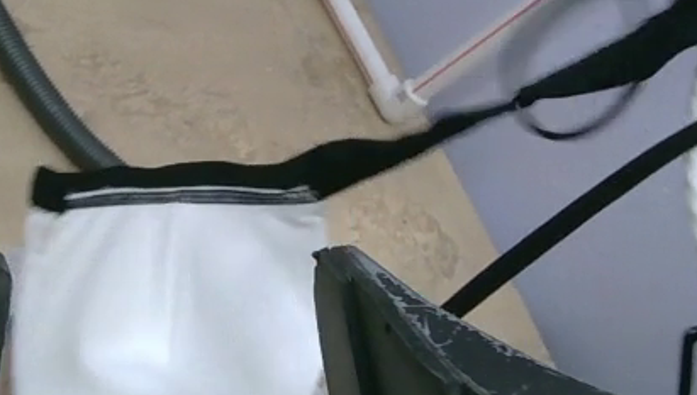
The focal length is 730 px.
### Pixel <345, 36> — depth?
81.2 centimeters

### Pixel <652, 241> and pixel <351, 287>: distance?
71.2 centimeters

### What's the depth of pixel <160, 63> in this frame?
59.6 centimeters

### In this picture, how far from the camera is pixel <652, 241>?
78.2 centimeters

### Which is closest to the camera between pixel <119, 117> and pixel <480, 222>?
pixel <119, 117>

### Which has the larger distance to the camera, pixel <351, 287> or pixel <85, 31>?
pixel <85, 31>

